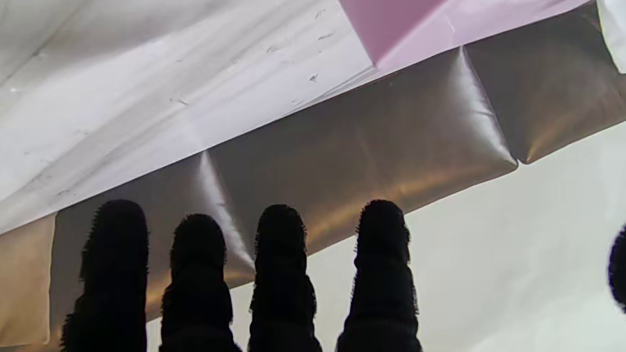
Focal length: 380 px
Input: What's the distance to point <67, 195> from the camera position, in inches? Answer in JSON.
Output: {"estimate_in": 15.9}
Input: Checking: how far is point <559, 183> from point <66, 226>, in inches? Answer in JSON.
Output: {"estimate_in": 26.7}
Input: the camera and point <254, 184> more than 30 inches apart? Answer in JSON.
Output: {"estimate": false}
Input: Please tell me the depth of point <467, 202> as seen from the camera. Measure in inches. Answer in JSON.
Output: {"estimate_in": 22.1}
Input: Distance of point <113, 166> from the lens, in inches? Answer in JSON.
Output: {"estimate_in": 15.2}
